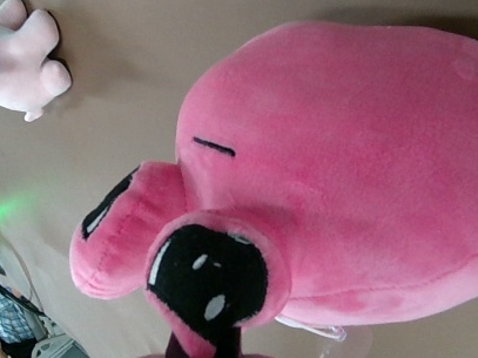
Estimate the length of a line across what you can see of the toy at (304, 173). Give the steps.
Real size: about 12.8 cm
Opposite edges: (245, 44), (373, 323)
Size in pixels = sqrt((373 - 245)^2 + (323 - 44)^2) = 307 px
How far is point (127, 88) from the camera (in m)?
0.464
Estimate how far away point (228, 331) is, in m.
0.126
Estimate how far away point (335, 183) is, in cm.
16.3
